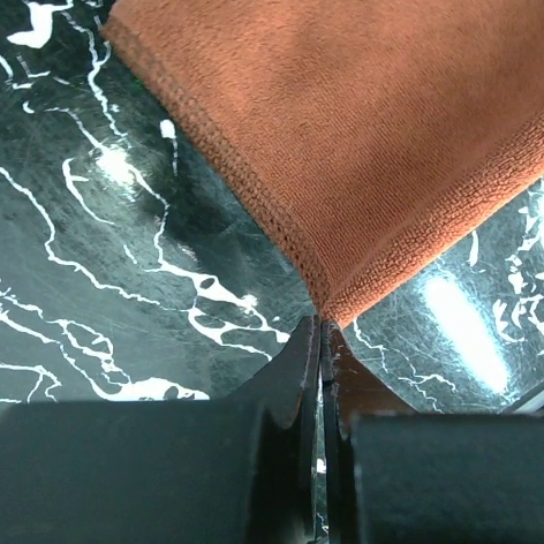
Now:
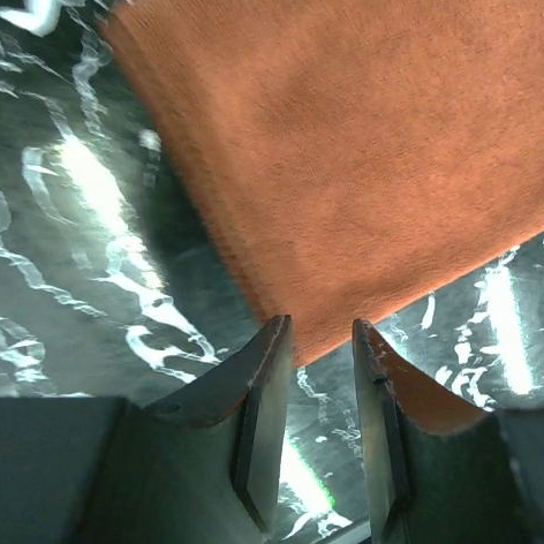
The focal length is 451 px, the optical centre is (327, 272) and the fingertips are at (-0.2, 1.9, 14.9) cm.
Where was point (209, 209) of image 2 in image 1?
[243, 184]
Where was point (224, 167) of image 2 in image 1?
[249, 140]
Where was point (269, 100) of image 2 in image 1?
[280, 63]
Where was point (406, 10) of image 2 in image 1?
out of view
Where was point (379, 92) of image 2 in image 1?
[389, 23]
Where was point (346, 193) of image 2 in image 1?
[379, 136]
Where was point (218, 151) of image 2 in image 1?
[240, 126]
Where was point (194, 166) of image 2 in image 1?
[219, 146]
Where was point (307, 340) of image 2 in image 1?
[355, 295]
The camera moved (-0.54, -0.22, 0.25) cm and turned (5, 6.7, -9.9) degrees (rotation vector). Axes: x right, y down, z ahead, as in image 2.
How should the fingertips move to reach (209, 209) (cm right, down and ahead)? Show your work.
In image 1: (243, 184)
Lens distortion: small
With the camera's turn undone = (243, 184) rotated by (-5, -6.7, 9.9) degrees = (202, 205)
Disparity in x = 202 − 209 = -7 px, too small to triangulate
Depth ≈ 17.1 cm
Right of the camera = (x − centre x) × depth ÷ focal length = (209 − 327) × 17.1 ÷ 451 = -4.5 cm
Down from the camera = (y − centre y) × depth ÷ focal length = (209 − 272) × 17.1 ÷ 451 = -2.4 cm
From the fingertips = (right, down, depth) − fingertips = (-4.5, -2.4, 17.1) − (-0.2, 1.9, 14.9) = (-4.3, -4.3, 2.2) cm
Between the fingers? no
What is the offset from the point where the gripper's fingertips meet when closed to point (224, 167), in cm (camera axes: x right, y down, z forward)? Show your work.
In image 1: (249, 140)
Lens distortion: small
With the camera's turn undone = (249, 140) rotated by (-5, -6.7, 9.9) degrees = (217, 163)
Disparity in x = 217 − 224 = -7 px, too small to triangulate
Depth ≈ 16.1 cm
Right of the camera = (x − centre x) × depth ÷ focal length = (224 − 327) × 16.1 ÷ 451 = -3.7 cm
Down from the camera = (y − centre y) × depth ÷ focal length = (167 − 272) × 16.1 ÷ 451 = -3.7 cm
From the fingertips = (right, down, depth) − fingertips = (-3.7, -3.7, 16.1) − (-0.2, 1.9, 14.9) = (-3.5, -5.6, 1.2) cm
Between the fingers? no
